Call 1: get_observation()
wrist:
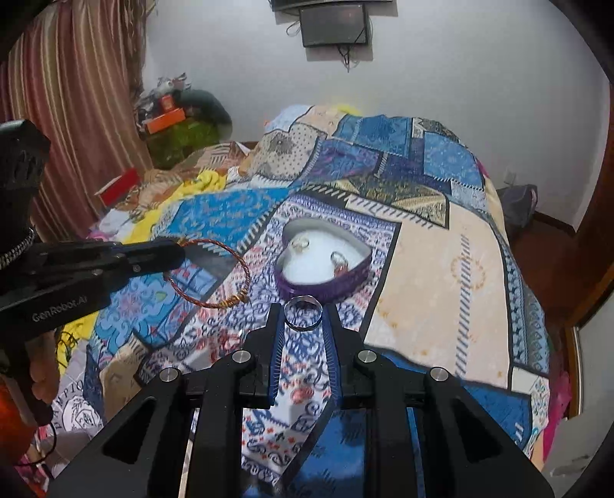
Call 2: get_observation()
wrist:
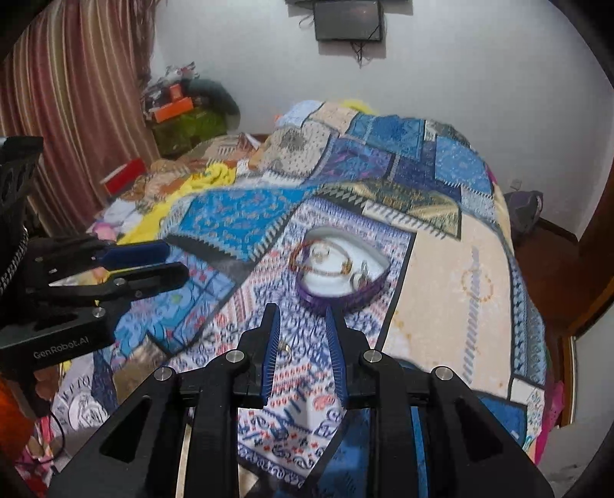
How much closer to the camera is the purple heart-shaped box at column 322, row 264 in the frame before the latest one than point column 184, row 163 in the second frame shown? 815 mm
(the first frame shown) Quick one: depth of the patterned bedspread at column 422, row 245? 280 mm
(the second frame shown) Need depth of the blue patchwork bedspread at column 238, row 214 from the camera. 366 mm
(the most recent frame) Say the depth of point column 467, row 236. 304 mm
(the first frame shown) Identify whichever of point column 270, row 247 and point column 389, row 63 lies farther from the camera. point column 389, row 63
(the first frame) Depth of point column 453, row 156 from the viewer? 578 mm
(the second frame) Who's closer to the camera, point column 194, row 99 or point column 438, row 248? point column 438, row 248
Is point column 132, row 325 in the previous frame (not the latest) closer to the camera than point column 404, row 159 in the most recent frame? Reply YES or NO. YES
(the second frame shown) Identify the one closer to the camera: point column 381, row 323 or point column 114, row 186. point column 381, row 323
